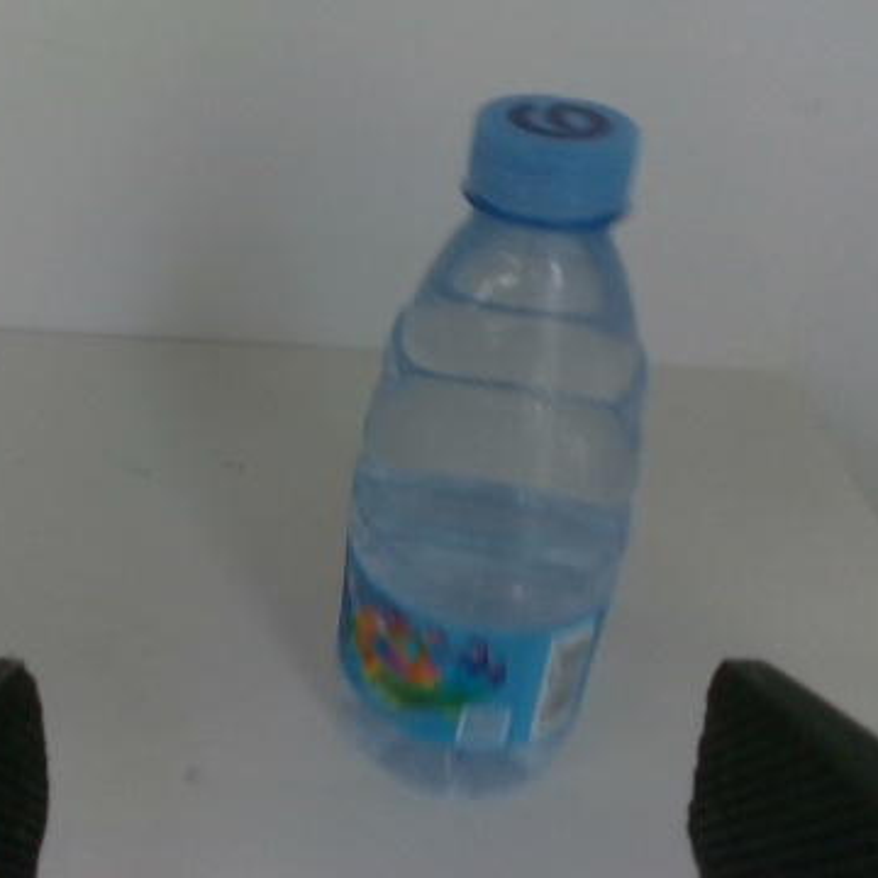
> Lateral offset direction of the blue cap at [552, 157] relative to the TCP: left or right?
Right!
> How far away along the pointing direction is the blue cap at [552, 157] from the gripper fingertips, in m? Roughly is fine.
Roughly 0.10 meters.
